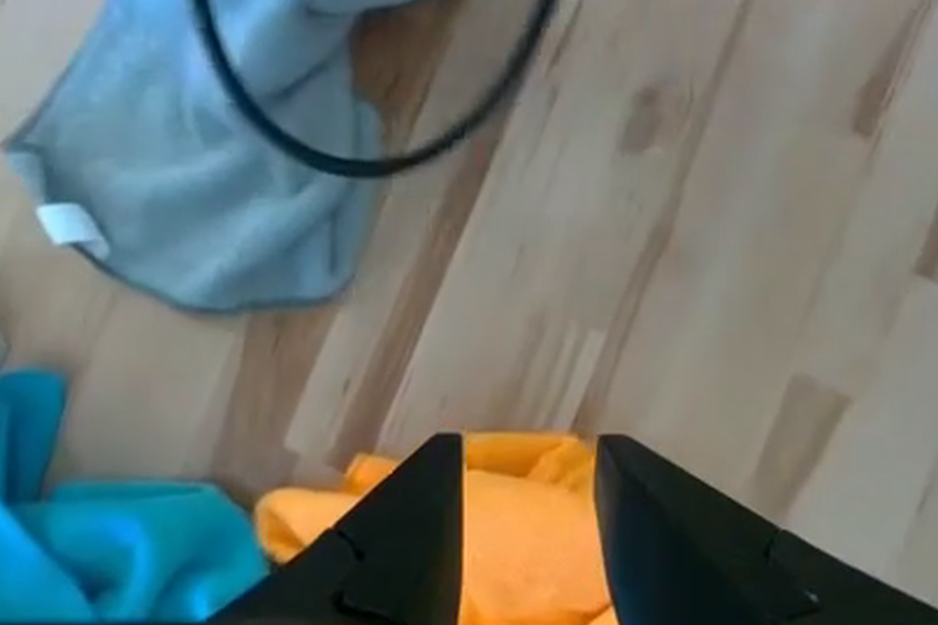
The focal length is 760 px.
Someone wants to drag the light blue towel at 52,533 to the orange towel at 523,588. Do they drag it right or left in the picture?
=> right
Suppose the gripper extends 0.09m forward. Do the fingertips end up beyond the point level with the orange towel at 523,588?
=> Nope
